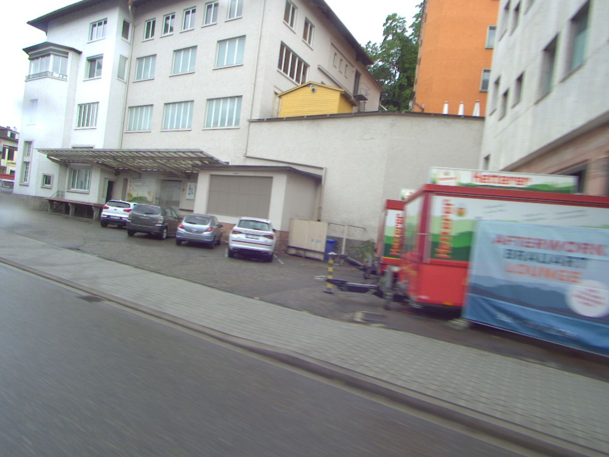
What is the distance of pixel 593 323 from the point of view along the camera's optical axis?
5601mm

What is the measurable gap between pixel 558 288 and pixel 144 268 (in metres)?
9.65

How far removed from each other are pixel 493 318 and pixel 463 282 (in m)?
0.80

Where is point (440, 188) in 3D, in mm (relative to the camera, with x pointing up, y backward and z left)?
(721, -7144, -2564)

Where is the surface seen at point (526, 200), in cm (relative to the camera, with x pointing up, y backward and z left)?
(49, -696, -408)

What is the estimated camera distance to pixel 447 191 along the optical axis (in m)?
7.11

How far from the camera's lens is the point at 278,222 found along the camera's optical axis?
19.3m

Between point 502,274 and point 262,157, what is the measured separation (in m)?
19.3

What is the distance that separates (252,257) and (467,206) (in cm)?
1137

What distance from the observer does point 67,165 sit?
113 feet

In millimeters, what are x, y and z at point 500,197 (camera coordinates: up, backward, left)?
(548, -6987, -3616)

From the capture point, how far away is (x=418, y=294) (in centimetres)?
714

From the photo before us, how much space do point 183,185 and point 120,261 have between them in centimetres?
1816

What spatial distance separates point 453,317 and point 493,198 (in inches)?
104

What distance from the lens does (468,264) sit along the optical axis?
23.1ft

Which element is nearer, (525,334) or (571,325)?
(571,325)

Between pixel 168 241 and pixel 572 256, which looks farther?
pixel 168 241

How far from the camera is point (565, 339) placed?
19.0 feet

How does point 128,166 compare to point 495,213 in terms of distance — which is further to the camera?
point 128,166

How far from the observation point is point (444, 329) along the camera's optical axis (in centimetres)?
688

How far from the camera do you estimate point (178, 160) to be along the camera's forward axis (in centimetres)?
2409

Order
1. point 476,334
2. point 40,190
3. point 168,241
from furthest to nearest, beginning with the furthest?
1. point 40,190
2. point 168,241
3. point 476,334

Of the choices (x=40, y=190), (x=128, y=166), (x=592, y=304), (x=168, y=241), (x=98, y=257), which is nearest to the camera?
(x=592, y=304)
